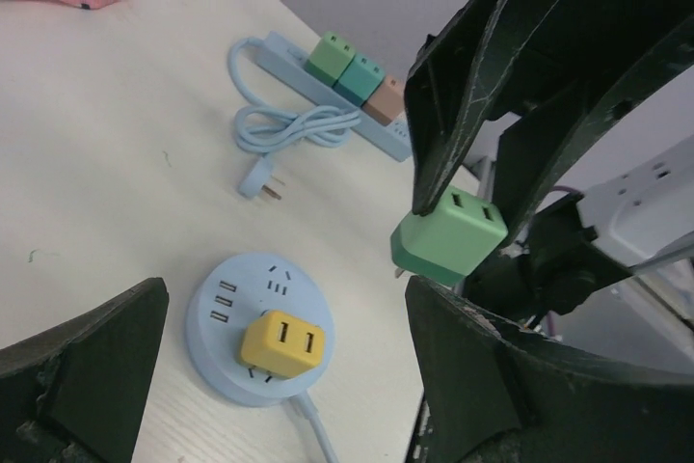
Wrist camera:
(1) Two boxes are each made to snugly fit one item, the round blue socket hub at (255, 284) or the yellow plug. Which box is made for the round blue socket hub, the bigger box or the smaller box? Format: JSON
Solution: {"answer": "the bigger box"}
(2) Which would be less likely to stick out past the edges of a small coaster if placed on it, the round blue socket hub or the yellow plug? Format: JSON
Solution: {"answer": "the yellow plug"}
